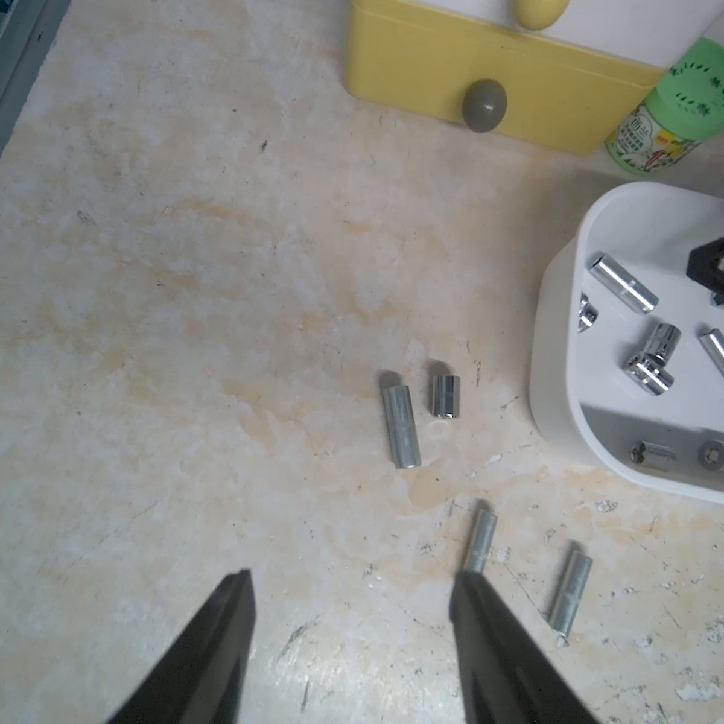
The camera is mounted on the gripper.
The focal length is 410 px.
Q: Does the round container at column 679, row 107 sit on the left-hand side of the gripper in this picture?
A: no
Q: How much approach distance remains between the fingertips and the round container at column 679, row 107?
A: ~9.8 inches
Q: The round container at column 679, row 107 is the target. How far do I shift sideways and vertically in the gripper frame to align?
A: 8.3 inches right, 4.3 inches up
